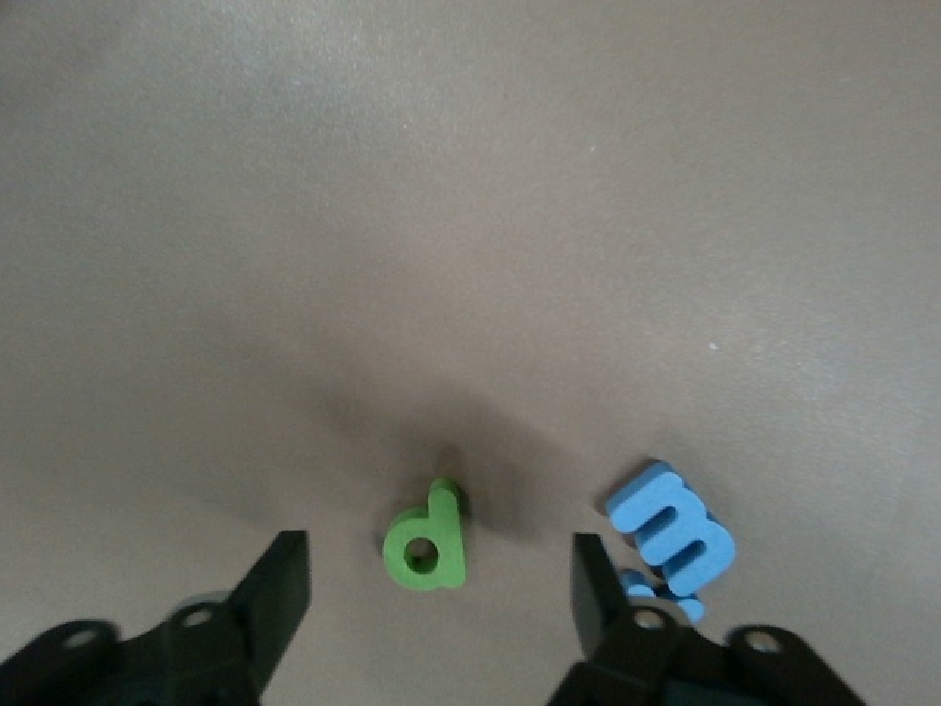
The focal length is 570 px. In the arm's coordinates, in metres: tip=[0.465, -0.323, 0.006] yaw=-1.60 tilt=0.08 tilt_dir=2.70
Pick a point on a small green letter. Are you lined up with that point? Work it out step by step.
Small green letter: at (435, 525)
Going straight down, the gripper lands at: (440, 567)
Offset right in the picture ≈ -0.001 m
Offset up in the picture ≈ 0.013 m
Picture right, in the arm's axes = (cos(yaw), sin(yaw)) = (cos(-1.60), sin(-1.60)) = (-0.029, -1.000)
Picture up, in the arm's axes = (-sin(yaw), cos(yaw)) = (1.000, -0.029)
Move = offset right × picture right + offset up × picture up = -0.001 × (-0.029, -1.000) + 0.013 × (1.000, -0.029) = (0.013, 0.001) m
Target = tip + move = (0.465, -0.323) + (0.013, 0.001) = (0.478, -0.322) m
Length of the move = √(0.013² + 0.001²) = 0.013 m
Lined up (within 0.02 m)? 0.013 < 0.02, so yes
